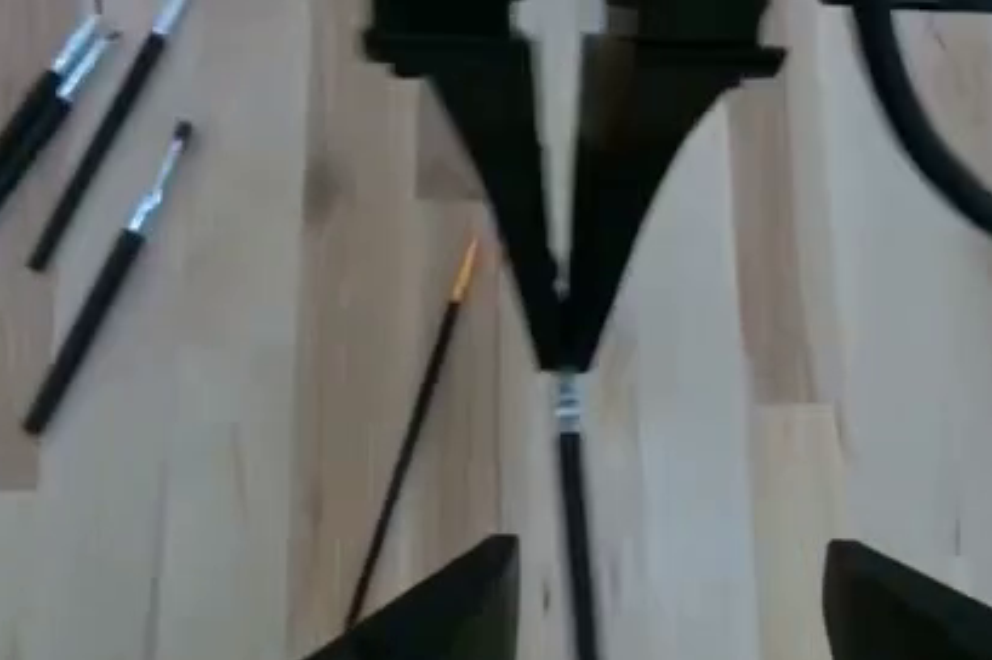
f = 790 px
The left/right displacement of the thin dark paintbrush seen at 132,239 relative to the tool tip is 19 centimeters to the left.
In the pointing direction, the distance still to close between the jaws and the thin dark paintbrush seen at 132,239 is 20 centimeters.
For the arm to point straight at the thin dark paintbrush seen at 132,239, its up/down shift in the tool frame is 2 centimeters up.
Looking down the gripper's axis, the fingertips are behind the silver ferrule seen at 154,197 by 22 centimeters.
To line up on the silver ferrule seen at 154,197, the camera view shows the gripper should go up.
